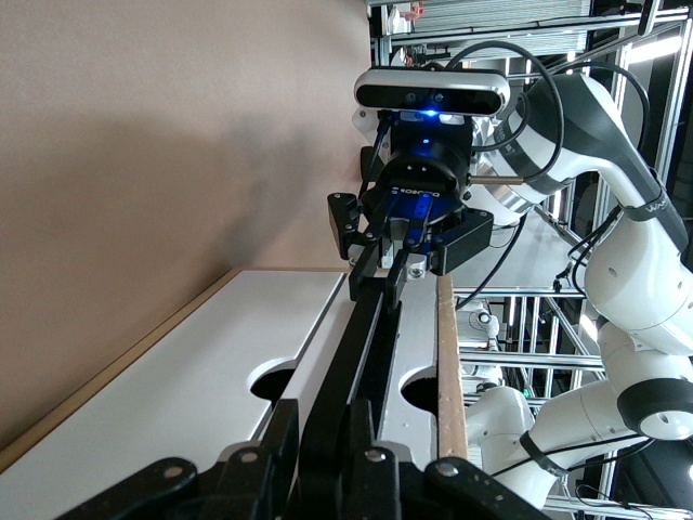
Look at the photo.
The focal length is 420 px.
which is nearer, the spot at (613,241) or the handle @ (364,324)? The handle @ (364,324)
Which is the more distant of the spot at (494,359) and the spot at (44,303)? The spot at (494,359)
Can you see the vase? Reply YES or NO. NO
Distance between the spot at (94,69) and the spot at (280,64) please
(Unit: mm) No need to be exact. Approx. 334 mm
